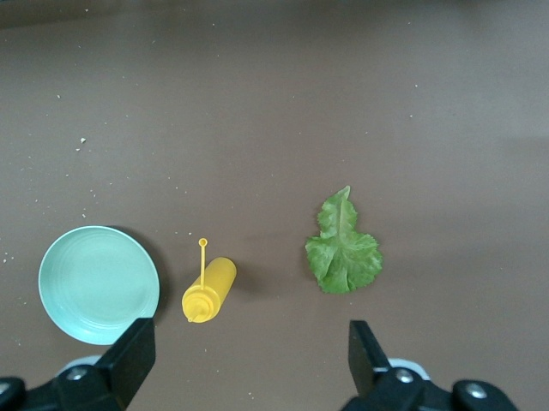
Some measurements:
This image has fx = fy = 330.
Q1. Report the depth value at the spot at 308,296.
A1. 0.547 metres

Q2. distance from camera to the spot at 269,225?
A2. 0.536 metres

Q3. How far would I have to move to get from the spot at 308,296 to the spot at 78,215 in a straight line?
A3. 0.402 metres

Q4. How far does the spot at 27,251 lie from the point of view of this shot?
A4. 0.553 metres

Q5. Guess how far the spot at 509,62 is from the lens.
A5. 0.500 metres

